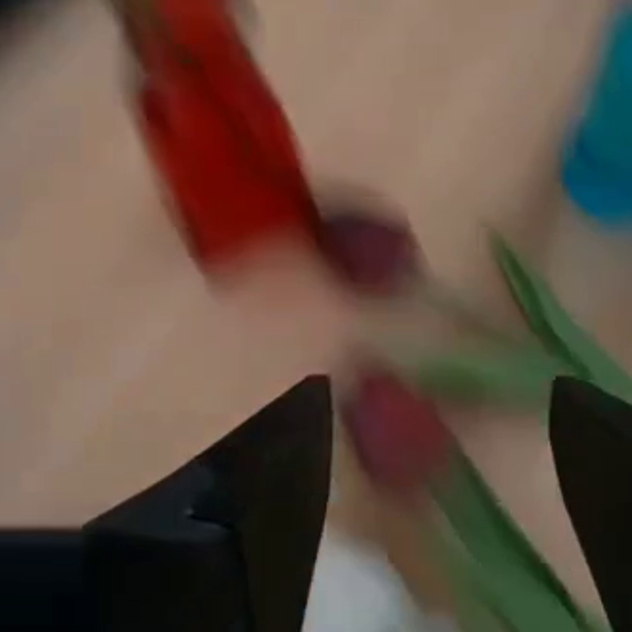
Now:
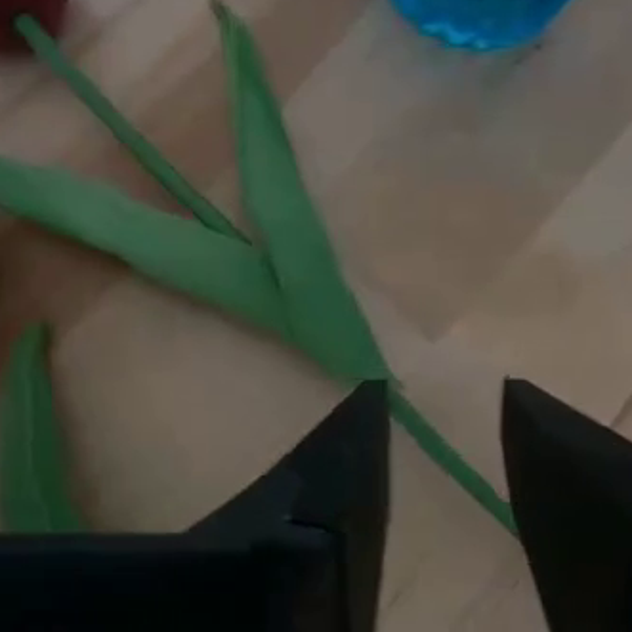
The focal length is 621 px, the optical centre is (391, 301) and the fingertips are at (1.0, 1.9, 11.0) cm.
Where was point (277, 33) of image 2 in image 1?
[525, 242]
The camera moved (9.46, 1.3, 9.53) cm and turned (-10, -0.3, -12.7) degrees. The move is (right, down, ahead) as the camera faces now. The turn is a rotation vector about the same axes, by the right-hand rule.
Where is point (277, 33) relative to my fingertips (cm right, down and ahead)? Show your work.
In image 1: (525, 242)
Lens distortion: small
With the camera's turn undone = (525, 242) rotated by (10, 0.3, 12.7) degrees = (554, 163)
Parallax in x = 554 - 277 = 277 px
Pixels from centre = 554 - 391 = 163 px
Depth = (focal length · move right - pixels from centre · move ahead) / parallax = (621 · 9.46 - 163 · 9.53) / 277 = (5874.66 - 1553.39) / 277 = 4321.27 / 277 = 15.6 cm
Right of the camera = (x - centre x) · depth / focal length = (277 - 391) · 15.6 / 621 = -2.9 cm
Down from the camera = (y - centre y) · depth / focal length = (33 - 301) · 15.6 / 621 = -6.7 cm
From the fingertips = (right, down, depth) - fingertips = (-2.9, -6.7, 15.6) - (1.0, 1.9, 11.0) = (-3.9, -8.6, 4.6) cm
Would closing now pinch that exact spot? no
